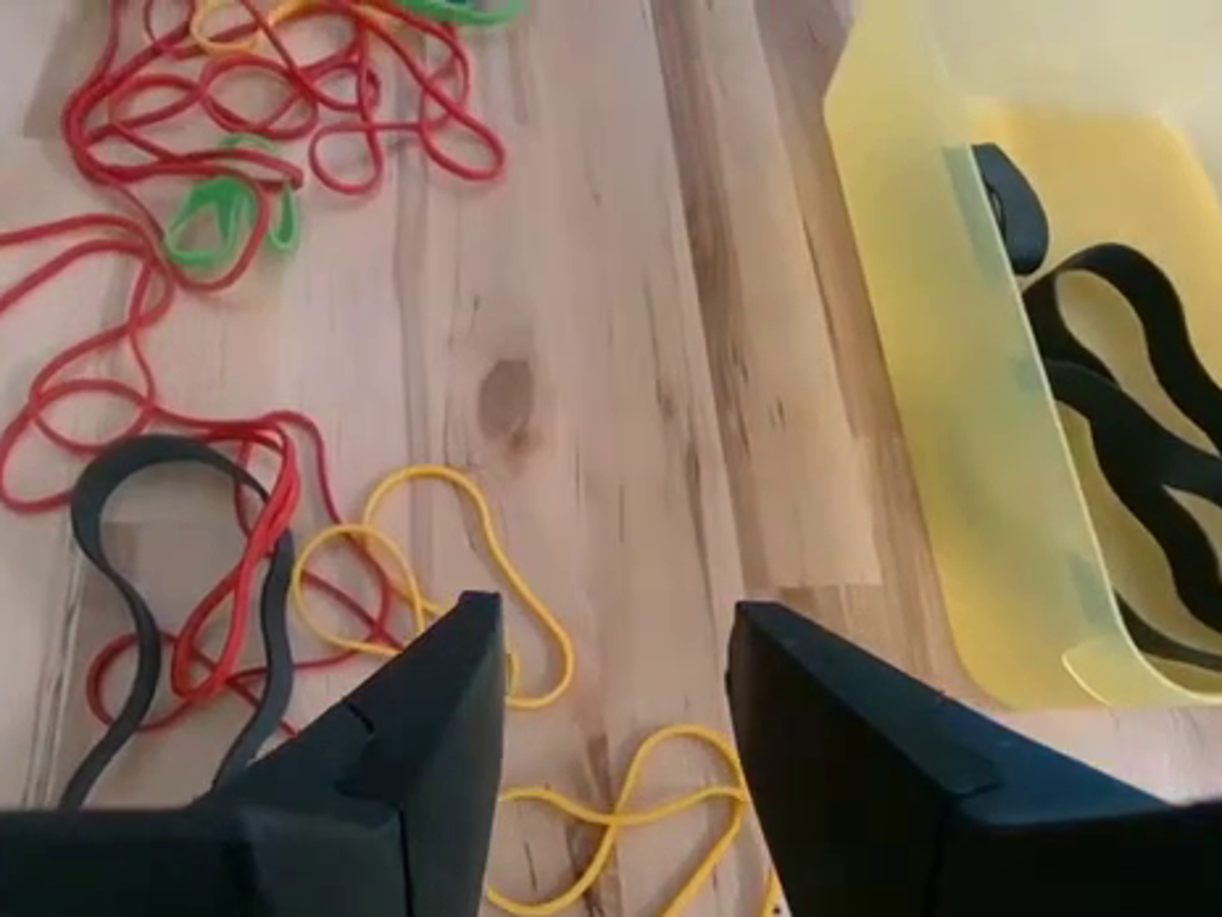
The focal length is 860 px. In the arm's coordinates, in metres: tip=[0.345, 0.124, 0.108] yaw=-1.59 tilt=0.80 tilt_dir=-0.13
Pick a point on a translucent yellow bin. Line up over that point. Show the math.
Translucent yellow bin: at (1175, 109)
Where the gripper would land: (536, 744)
Offset right in the image: about 0.263 m
Offset up in the image: about 0.257 m
Image right, in the arm's axes = (cos(yaw), sin(yaw)) = (cos(-1.59), sin(-1.59)) = (-0.019, -1.000)
Image up, in the arm's axes = (-sin(yaw), cos(yaw)) = (1.000, -0.019)
Move = offset right * image right + offset up * image up = 0.263 * (-0.019, -1.000) + 0.257 * (1.000, -0.019) = (0.252, -0.268) m
Goal = tip + move = (0.345, 0.124) + (0.252, -0.268) = (0.597, -0.144) m
Length of the move = sqrt(0.252^2 + (-0.268)^2) = 0.368 m
Lined up before moving (within 0.02 m)? 0.368 >= 0.02, so no
